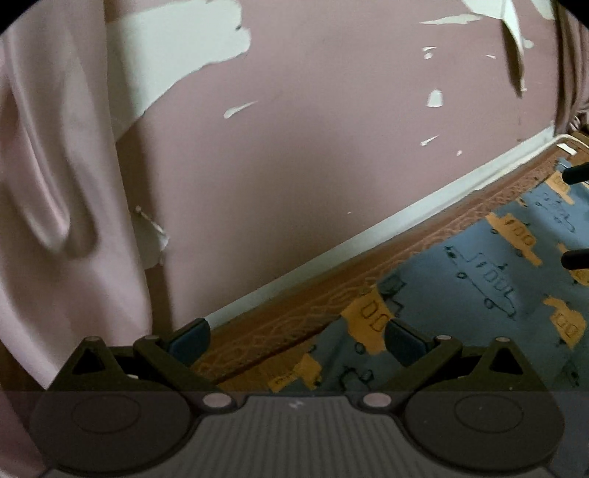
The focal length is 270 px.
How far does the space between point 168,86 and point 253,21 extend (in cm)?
8.3

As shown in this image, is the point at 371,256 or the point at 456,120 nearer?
the point at 371,256

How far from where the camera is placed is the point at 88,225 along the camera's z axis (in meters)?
0.12

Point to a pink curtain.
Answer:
(55,184)

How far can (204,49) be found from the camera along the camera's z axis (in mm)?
154

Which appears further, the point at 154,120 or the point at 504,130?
the point at 504,130

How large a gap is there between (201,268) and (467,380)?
0.24 metres

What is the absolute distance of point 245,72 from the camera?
0.582 ft

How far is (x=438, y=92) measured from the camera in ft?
0.82

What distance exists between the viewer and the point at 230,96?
184mm

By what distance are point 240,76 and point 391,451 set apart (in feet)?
0.76

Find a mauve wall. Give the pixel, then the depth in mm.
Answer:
[331, 147], 243 mm

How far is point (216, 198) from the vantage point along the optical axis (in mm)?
227

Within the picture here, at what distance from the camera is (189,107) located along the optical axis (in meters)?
0.18

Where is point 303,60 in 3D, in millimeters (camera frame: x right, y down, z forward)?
(5, -160, 188)

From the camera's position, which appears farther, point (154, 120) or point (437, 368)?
point (154, 120)

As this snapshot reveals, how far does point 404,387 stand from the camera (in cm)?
6.3

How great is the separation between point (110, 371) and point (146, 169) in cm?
17.4

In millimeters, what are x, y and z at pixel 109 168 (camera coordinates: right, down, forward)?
(-106, -48, 124)

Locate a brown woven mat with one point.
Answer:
(294, 327)
